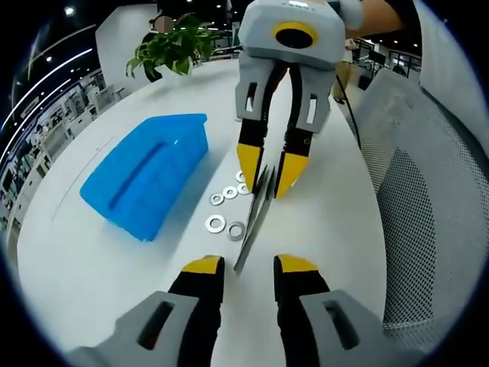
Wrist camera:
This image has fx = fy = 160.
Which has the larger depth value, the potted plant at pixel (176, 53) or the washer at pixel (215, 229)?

potted plant

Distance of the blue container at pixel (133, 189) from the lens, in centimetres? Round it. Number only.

18

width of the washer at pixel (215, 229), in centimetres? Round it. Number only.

2

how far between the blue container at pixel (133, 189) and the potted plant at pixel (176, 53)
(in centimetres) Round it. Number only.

55

